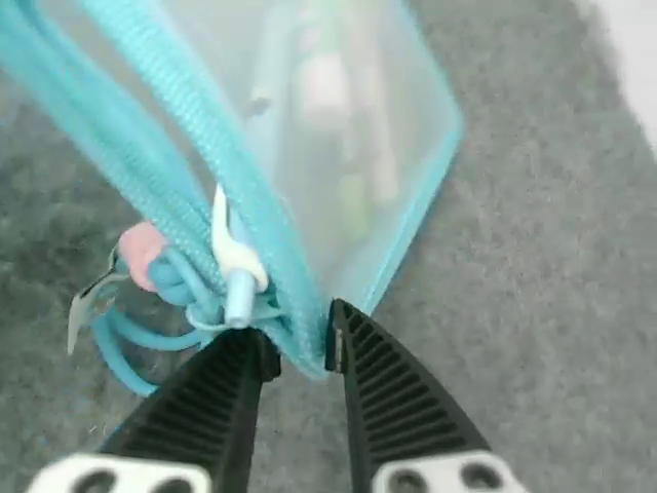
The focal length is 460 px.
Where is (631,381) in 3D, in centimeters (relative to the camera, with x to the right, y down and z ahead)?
(17.4, 8.0, 27.5)

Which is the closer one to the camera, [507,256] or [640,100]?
[507,256]

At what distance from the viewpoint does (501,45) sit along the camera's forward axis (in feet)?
0.888

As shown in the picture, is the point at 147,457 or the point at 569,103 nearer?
the point at 147,457

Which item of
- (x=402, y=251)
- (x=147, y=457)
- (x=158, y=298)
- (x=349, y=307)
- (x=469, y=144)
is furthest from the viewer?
(x=469, y=144)

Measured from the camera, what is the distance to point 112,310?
0.186 meters

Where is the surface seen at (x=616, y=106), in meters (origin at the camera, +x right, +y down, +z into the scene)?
(0.176, -0.089, 0.295)

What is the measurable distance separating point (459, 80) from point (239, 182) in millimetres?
199

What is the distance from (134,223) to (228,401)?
12.8cm

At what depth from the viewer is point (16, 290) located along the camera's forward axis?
7.07 inches

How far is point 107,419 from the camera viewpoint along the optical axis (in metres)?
0.185

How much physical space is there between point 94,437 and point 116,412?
1.1 cm

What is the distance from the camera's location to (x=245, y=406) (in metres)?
0.097

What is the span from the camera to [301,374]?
21.4 cm

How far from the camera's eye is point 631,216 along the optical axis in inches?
11.34

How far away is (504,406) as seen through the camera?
249 mm

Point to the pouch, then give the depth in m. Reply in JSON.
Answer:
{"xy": [371, 175], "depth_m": 0.200}

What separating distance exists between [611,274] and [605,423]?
0.086 m
